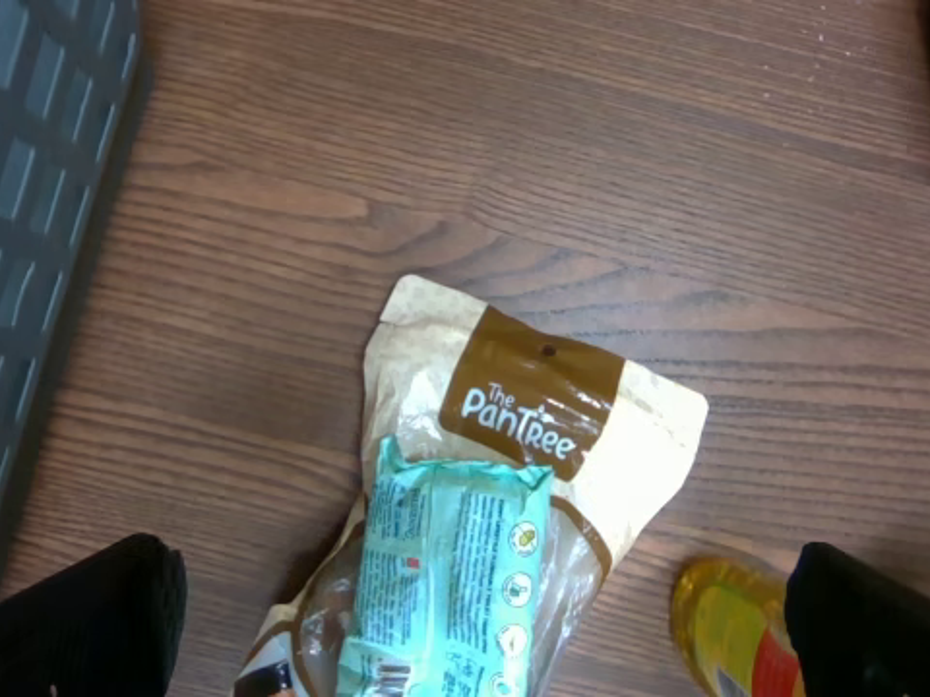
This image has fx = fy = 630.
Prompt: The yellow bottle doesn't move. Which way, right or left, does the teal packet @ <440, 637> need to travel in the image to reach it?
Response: Right.

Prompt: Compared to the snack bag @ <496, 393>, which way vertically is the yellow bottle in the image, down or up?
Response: Down.

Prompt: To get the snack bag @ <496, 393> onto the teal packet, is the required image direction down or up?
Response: Down.

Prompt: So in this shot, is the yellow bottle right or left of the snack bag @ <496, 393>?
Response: Right.

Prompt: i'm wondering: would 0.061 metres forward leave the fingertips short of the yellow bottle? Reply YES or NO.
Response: YES.

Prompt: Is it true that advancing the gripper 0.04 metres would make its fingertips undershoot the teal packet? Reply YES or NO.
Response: YES.

